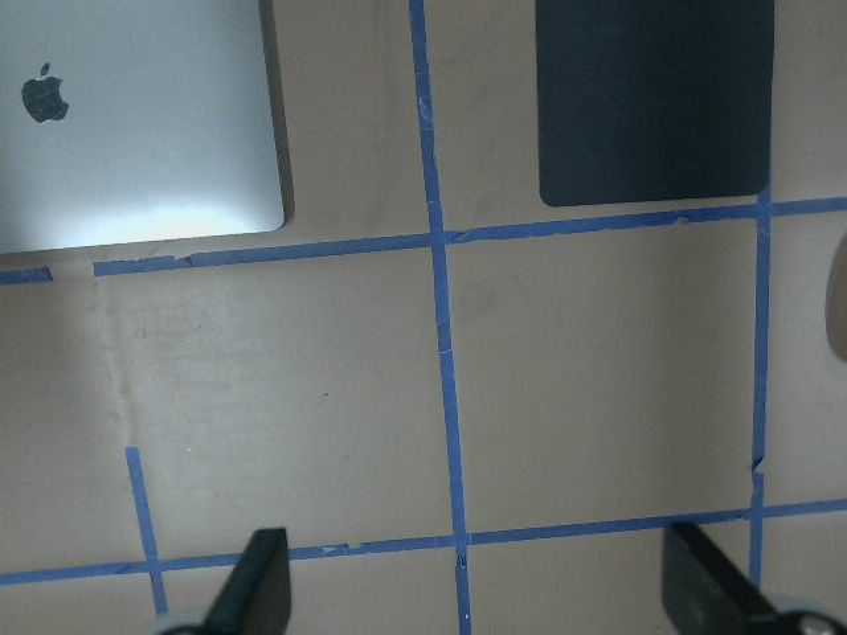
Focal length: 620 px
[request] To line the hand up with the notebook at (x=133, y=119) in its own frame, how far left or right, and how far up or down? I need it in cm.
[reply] 21.4cm left, 16.3cm up
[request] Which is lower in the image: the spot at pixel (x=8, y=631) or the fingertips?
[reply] the spot at pixel (x=8, y=631)
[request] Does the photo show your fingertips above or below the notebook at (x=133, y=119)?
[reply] below
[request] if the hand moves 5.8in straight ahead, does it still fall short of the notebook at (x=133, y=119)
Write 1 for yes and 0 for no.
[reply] 1
